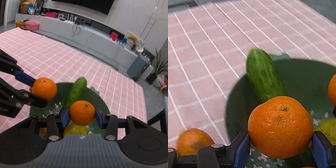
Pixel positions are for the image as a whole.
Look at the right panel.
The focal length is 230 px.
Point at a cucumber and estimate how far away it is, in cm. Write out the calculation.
Location: (265, 76)
Opposite edges: (250, 80), (275, 69)
Span in pixels = sqrt((275 - 250)^2 + (80 - 69)^2) = 27 px
Actual span ≈ 2.9 cm
Depth = focal length * actual span / span in pixels = 230 * 2.9 / 27 = 24.7 cm
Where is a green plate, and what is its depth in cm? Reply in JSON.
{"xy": [233, 104], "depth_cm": 23.1}
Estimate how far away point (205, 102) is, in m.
0.312
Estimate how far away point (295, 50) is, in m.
0.452
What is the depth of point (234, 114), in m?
0.231
